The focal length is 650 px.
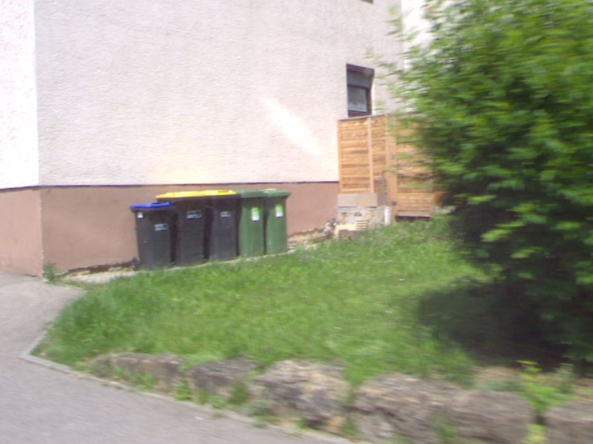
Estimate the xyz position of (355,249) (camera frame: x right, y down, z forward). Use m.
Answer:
(0.96, 0.42, 10.45)

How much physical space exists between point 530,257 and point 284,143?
8.88m

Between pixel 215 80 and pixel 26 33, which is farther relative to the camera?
pixel 215 80

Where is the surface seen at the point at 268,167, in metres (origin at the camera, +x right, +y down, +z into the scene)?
(-0.50, -0.95, 11.80)

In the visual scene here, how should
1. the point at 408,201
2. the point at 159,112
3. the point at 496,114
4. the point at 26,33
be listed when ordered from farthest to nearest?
1. the point at 408,201
2. the point at 159,112
3. the point at 26,33
4. the point at 496,114

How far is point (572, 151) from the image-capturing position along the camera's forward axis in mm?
3241

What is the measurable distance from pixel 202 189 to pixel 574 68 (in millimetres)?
8238

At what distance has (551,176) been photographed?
347 centimetres

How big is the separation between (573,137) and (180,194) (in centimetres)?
706

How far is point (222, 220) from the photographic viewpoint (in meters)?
10.1

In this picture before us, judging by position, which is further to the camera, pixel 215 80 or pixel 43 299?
pixel 215 80

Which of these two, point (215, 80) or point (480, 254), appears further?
point (215, 80)

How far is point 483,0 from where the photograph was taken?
364 centimetres

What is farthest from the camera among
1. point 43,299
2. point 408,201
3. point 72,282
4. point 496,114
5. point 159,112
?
point 408,201

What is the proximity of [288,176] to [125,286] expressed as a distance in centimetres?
516

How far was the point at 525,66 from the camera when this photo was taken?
11.5 ft

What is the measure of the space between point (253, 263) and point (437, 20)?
557 centimetres

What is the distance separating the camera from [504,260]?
3699 mm

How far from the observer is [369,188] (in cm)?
1283

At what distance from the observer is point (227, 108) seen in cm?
1109

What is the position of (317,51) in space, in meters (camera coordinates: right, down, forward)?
(0.43, -3.28, 12.77)

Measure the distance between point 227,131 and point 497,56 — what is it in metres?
7.65

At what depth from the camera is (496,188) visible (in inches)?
144
